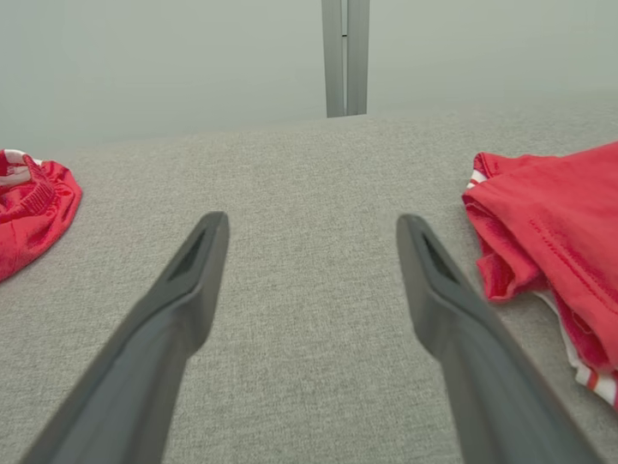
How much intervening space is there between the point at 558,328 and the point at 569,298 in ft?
0.099

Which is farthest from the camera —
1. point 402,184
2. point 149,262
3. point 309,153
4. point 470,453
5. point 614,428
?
point 309,153

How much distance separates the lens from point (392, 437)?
0.618 ft

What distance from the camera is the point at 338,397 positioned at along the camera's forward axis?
0.663ft

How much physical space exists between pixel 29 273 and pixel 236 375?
17.2cm

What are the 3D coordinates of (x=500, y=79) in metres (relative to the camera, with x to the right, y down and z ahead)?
(0.362, -0.290, 0.780)

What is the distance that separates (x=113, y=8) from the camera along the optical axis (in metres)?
0.620

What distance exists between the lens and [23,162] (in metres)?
0.356

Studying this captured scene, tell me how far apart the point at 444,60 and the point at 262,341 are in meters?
0.692

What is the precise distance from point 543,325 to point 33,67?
0.791 meters

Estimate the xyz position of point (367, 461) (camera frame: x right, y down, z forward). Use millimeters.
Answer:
(24, 97, 182)

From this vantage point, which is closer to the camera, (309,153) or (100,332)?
(100,332)

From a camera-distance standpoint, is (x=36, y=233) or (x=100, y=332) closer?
(x=100, y=332)

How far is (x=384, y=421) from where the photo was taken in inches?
7.62

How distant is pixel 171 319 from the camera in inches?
3.01

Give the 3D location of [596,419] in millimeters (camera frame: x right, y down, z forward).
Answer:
(126, 83, 190)

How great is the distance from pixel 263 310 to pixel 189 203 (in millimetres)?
129

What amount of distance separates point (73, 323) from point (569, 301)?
263 mm

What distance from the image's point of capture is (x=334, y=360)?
0.706 feet

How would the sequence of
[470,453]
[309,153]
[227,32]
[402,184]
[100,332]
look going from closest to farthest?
1. [470,453]
2. [100,332]
3. [402,184]
4. [309,153]
5. [227,32]

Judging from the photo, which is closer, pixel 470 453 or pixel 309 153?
pixel 470 453

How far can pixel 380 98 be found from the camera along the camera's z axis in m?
0.771

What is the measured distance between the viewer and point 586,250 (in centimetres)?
20.8
